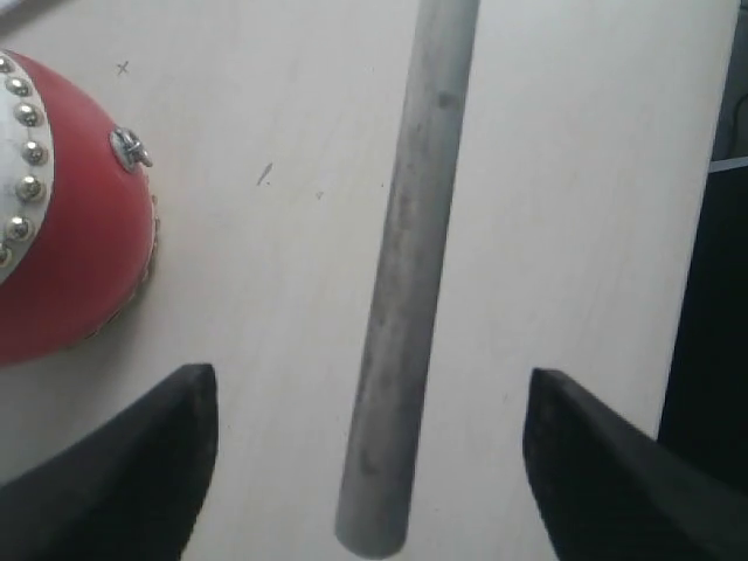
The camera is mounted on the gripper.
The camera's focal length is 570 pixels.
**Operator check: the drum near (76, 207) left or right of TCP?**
left

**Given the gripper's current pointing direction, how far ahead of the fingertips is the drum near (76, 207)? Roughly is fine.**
0.11m

